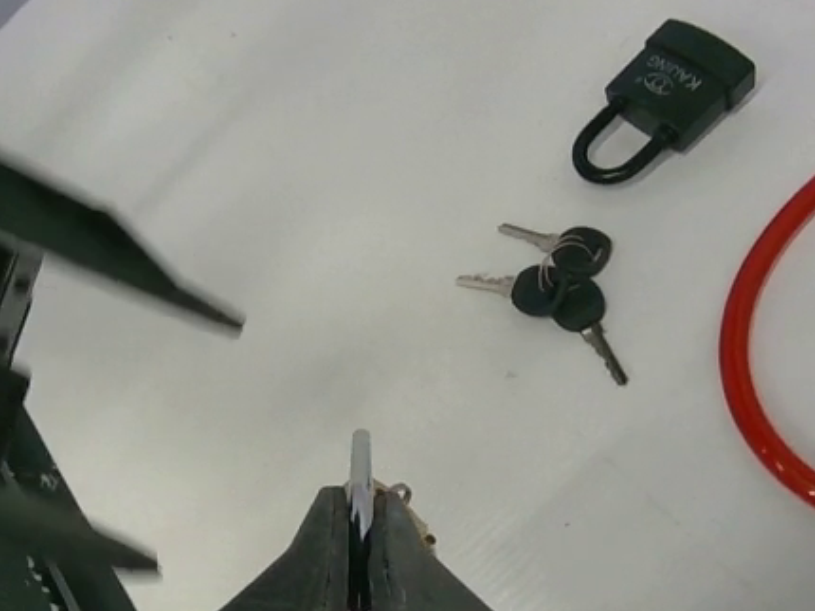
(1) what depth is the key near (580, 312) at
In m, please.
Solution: Approximately 0.365 m.
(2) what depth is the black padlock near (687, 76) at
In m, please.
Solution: Approximately 0.362 m.
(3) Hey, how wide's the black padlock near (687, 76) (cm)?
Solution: Approximately 5.3 cm.
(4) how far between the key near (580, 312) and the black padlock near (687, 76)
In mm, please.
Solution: Approximately 127 mm.
